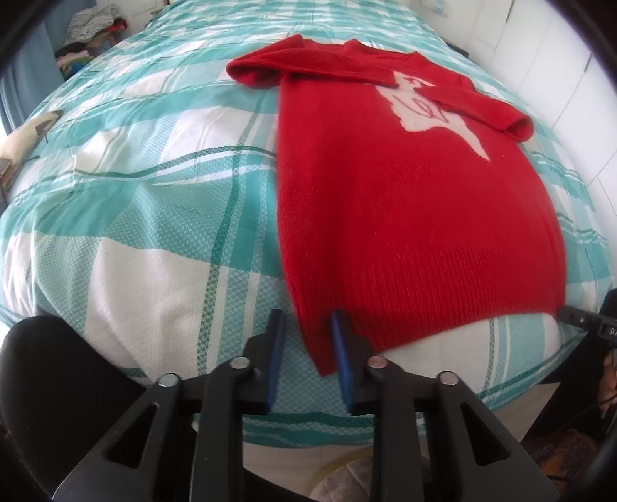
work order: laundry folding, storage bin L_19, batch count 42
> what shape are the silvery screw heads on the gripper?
small and round
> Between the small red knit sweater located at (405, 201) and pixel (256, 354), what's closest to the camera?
Pixel (256, 354).
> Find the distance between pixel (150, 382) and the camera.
8.9 centimeters.
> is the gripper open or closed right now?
it's open
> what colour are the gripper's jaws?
the gripper's jaws are black.
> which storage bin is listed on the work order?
the work order lists storage bin L_19.
